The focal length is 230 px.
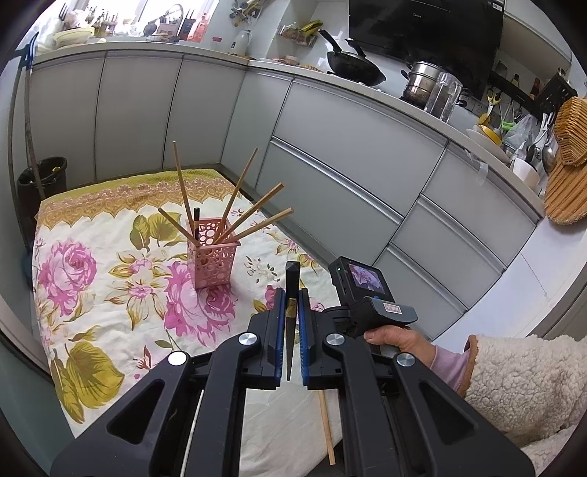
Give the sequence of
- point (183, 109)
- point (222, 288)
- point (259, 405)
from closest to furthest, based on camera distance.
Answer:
point (259, 405)
point (222, 288)
point (183, 109)

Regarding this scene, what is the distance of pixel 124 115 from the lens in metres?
0.72

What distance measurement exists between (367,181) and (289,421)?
78.9cm

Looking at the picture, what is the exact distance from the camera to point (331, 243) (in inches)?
39.00

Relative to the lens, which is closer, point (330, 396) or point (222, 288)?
point (330, 396)

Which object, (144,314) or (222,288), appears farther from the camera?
(222,288)

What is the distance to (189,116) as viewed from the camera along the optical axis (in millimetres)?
1000

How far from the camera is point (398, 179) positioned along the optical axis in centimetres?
72.5

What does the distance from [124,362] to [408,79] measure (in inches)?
51.15

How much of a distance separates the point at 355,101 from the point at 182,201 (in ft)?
2.33

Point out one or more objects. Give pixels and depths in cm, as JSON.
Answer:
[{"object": "dark chopstick", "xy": [292, 290], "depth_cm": 12.0}]

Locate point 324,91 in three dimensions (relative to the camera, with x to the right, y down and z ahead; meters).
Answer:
(0.128, -0.620, 0.797)

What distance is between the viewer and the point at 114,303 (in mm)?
273

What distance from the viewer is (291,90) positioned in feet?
2.93

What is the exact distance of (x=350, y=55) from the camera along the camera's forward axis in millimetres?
792

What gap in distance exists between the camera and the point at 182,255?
0.41 metres

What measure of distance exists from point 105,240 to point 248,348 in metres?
0.46

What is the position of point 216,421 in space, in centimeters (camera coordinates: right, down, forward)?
(-1.9, 4.5, 4.0)
